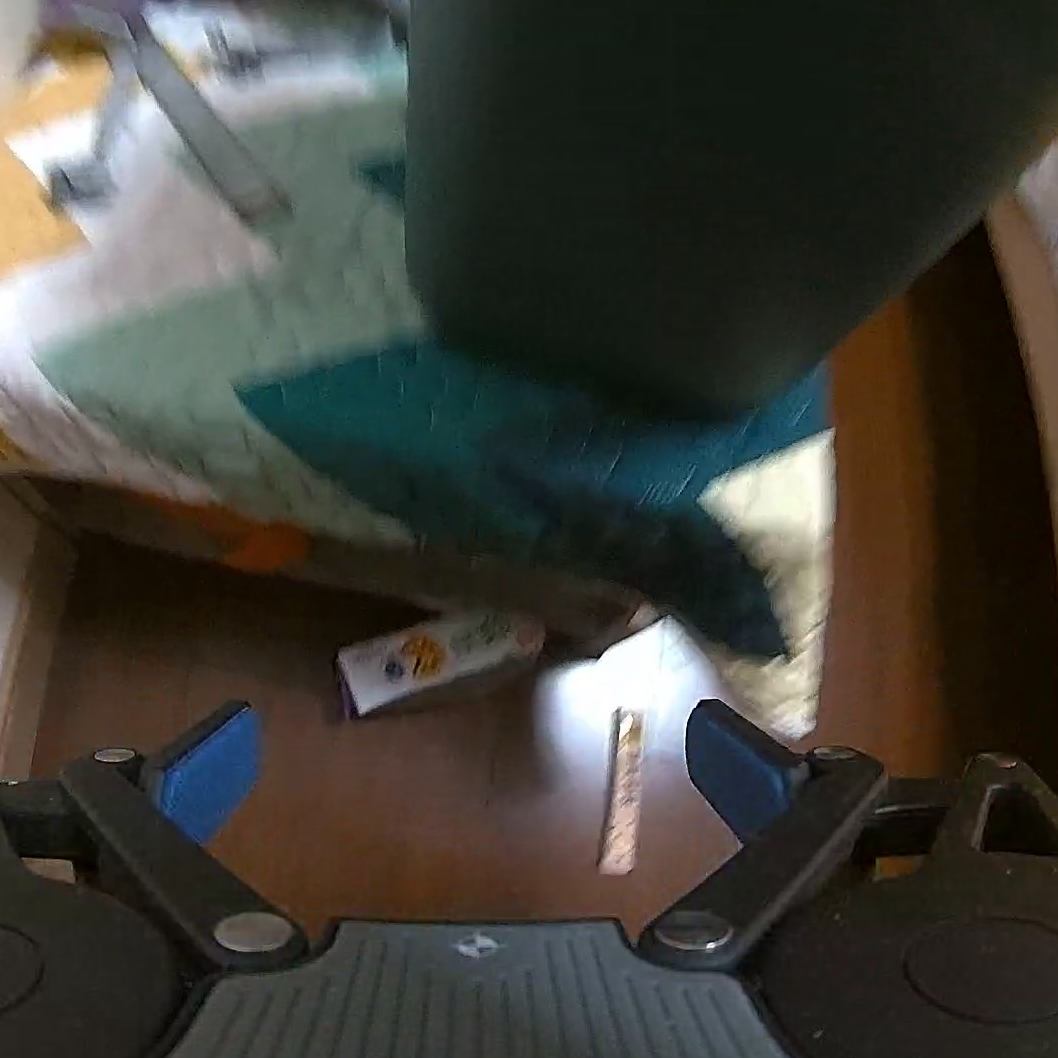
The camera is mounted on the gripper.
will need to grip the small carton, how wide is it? The small carton is roughly 5.6cm across.
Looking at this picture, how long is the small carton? The longest side of the small carton is approximately 17.5cm.
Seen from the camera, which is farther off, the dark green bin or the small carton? Of the dark green bin and the small carton, the one farther from the camera is the small carton.
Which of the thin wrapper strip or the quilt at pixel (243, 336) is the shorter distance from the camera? Of the quilt and the thin wrapper strip, the one nearer the lens is the quilt.
